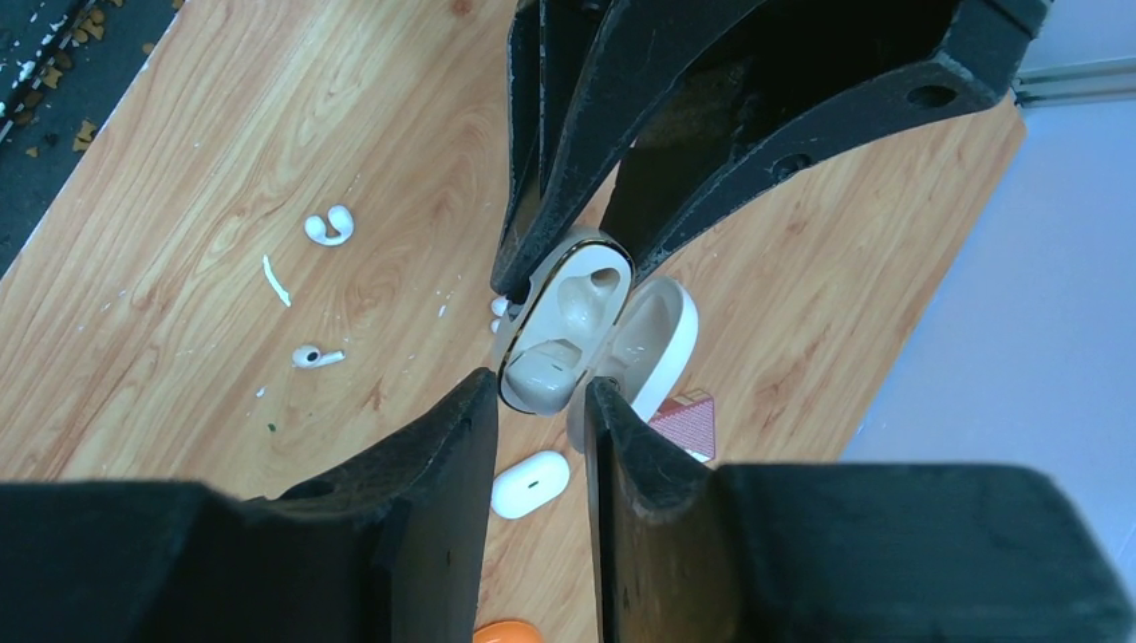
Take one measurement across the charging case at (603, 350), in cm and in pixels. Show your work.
Actual size ≈ 4.3 cm
Opposite edges: (526, 300), (669, 393)
Size in the image = sqrt((669 - 526)^2 + (393 - 300)^2) = 171 px
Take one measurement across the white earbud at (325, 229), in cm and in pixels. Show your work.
Actual size ≈ 2.8 cm
Opposite edges: (309, 237), (352, 218)
Size in the image = sqrt((352 - 309)^2 + (237 - 218)^2) = 47 px
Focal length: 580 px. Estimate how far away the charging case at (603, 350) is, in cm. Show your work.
Depth = focal length * actual size / size in the image = 580 * 4.3 / 171 = 14.6 cm
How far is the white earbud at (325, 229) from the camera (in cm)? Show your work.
Depth = focal length * actual size / size in the image = 580 * 2.8 / 47 = 34.6 cm
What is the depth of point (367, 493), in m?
0.08
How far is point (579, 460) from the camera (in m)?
0.49
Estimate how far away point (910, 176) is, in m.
0.59
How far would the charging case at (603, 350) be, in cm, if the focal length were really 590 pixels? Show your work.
Depth = focal length * actual size / size in the image = 590 * 4.3 / 171 = 14.8 cm
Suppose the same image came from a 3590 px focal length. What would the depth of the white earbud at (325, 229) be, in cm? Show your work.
Depth = focal length * actual size / size in the image = 3590 * 2.8 / 47 = 213.9 cm
